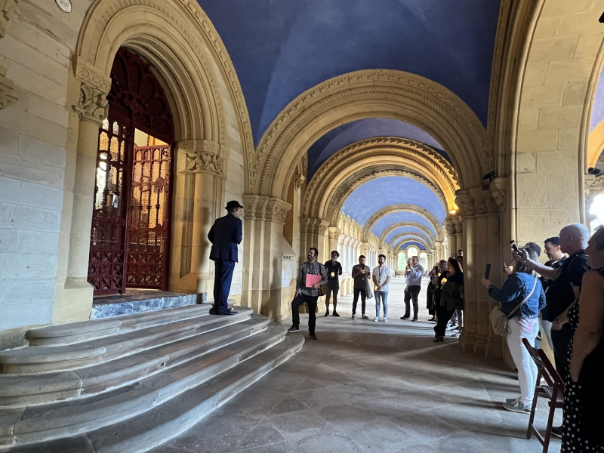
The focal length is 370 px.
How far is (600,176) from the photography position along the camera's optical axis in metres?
8.57

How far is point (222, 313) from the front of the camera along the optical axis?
16.1 feet

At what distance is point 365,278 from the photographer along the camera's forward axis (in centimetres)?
883

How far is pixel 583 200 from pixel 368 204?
13910 millimetres

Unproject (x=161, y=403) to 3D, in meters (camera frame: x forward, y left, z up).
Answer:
(2.78, 1.06, -1.34)

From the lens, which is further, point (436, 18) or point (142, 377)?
point (436, 18)

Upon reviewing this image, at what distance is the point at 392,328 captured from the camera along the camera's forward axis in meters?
7.23

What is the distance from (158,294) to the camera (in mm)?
4902

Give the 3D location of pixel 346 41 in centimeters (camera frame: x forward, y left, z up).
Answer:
(613, -75, 309)

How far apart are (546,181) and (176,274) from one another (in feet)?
16.9

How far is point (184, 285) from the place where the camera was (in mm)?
5383

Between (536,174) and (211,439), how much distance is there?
4.67m

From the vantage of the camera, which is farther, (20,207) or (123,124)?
(123,124)

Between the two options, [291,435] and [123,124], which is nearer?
[291,435]

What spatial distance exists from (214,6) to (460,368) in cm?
610

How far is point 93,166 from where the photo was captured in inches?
141

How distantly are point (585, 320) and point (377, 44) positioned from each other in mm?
5648

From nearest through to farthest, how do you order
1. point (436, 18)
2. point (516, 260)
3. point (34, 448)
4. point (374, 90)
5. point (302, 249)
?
point (34, 448), point (516, 260), point (436, 18), point (374, 90), point (302, 249)

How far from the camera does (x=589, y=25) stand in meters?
3.78

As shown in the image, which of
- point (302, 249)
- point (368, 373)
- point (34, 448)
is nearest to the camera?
point (34, 448)

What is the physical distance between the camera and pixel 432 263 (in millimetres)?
33125

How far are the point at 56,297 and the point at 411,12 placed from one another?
18.9 feet

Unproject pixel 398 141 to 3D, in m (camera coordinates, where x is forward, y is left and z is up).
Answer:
(10.46, -2.75, 2.43)
